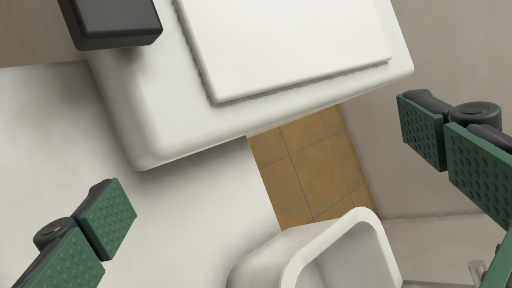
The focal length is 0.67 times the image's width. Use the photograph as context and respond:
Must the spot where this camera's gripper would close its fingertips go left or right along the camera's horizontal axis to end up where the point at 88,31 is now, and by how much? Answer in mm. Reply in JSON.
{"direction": "left", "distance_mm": 144}

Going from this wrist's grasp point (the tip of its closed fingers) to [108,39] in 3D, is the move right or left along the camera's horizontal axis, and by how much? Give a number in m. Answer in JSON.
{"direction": "left", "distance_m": 0.135}

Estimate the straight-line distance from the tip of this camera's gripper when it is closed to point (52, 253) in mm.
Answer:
92

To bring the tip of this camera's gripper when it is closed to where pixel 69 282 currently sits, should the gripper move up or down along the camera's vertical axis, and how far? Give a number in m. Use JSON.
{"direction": "down", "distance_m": 0.042}

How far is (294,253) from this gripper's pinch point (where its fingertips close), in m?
0.247

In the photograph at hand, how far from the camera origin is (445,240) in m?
1.640

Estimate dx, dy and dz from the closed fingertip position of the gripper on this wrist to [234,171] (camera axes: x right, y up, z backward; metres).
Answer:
(-0.033, -0.034, -0.352)

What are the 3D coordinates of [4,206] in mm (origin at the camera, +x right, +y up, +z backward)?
(-246, -61, -339)

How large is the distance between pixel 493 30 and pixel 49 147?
1.793 m

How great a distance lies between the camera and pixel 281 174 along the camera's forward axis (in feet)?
5.760

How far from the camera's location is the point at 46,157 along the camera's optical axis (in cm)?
37.1

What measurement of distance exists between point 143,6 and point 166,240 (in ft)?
0.890

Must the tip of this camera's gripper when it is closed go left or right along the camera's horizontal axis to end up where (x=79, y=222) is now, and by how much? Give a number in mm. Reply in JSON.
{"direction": "left", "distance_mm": 74}

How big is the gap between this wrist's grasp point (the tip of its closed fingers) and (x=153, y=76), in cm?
25.4

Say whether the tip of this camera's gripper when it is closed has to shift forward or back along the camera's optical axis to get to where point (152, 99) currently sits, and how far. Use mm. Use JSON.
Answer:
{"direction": "forward", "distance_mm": 206}

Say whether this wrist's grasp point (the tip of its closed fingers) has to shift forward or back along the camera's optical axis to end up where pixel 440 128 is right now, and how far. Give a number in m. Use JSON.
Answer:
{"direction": "back", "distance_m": 0.042}

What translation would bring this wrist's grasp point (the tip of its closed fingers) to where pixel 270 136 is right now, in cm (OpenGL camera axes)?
(7.3, 4.6, -159.6)

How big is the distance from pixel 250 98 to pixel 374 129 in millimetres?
1754

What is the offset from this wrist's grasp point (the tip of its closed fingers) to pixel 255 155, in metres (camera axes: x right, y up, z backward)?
(-0.003, -0.048, -1.505)

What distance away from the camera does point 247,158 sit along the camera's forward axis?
54.3cm
